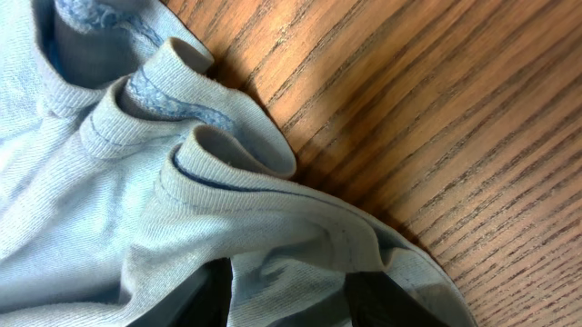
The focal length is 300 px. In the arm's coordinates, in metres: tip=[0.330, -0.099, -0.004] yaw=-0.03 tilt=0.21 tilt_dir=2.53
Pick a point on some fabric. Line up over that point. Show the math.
Fabric: at (148, 159)
Spot straight below the gripper: (287, 270)
Error right in the picture ≈ -0.044 m
Error up in the picture ≈ 0.035 m
Picture right, in the arm's axes = (cos(yaw), sin(yaw)) = (cos(-0.03), sin(-0.03)) = (1.000, -0.030)
Picture up, in the arm's axes = (-sin(yaw), cos(yaw)) = (0.030, 1.000)
Move = error right * picture right + error up * picture up = -0.044 * (1.000, -0.030) + 0.035 * (0.030, 1.000) = (-0.043, 0.036) m
Target = tip + move = (0.330, -0.099) + (-0.043, 0.036) = (0.287, -0.063) m
Length of the move = sqrt((-0.043)^2 + 0.036^2) = 0.056 m
Lined up to begin with (within 0.02 m)? 0.056 >= 0.02, so no
